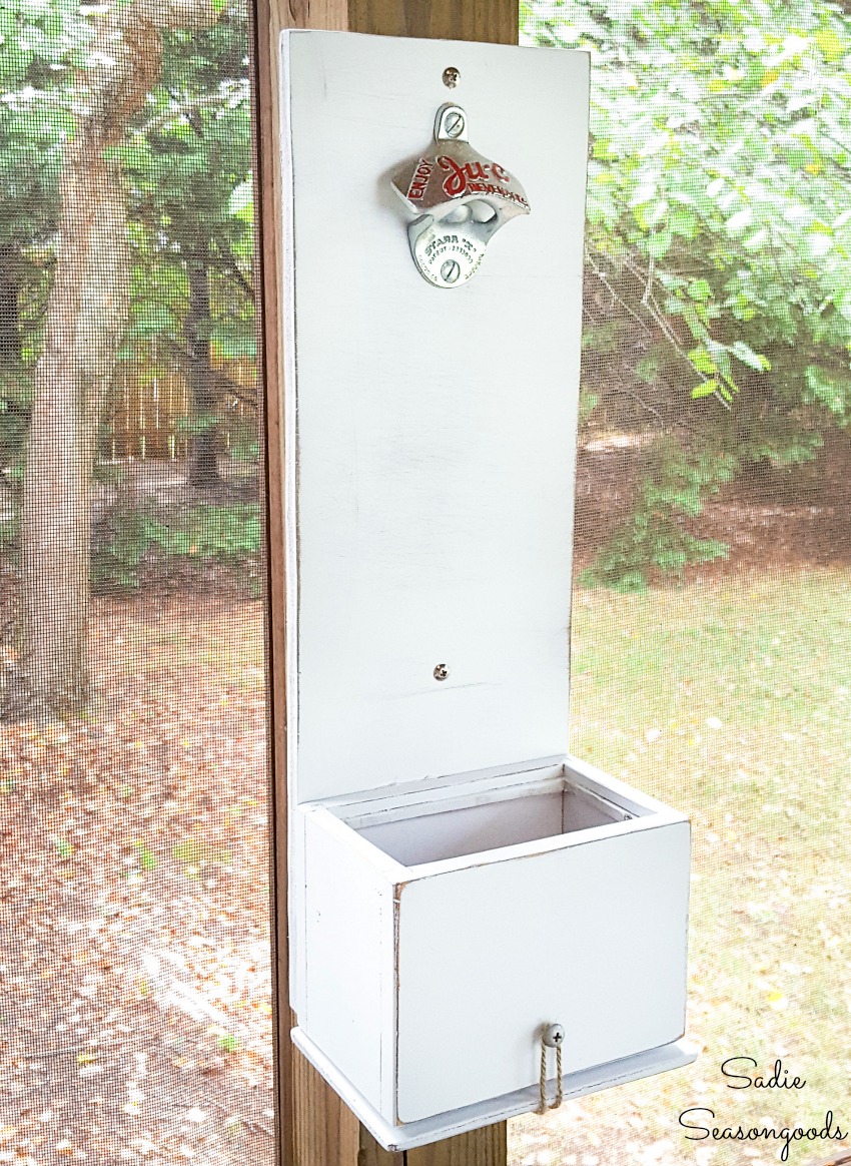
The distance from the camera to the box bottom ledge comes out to 83.9 centimeters.
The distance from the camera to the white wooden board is 87.3 centimeters.
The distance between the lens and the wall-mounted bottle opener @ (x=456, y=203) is 83.2 centimeters.
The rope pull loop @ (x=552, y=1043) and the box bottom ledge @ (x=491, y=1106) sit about 3.7 centimeters from each other.
